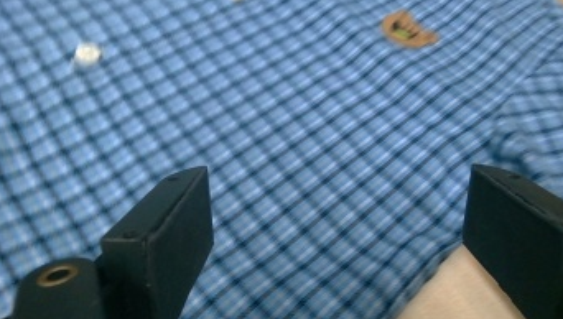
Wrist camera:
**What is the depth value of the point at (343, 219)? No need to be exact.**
I'd estimate 14 centimeters.

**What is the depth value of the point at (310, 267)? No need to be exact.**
I'd estimate 14 centimeters.

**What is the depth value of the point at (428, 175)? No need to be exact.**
I'd estimate 15 centimeters.

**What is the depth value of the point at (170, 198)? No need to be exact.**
I'd estimate 8 centimeters.

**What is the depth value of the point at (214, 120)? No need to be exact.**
I'd estimate 16 centimeters.

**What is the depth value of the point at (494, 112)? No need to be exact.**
I'd estimate 18 centimeters.

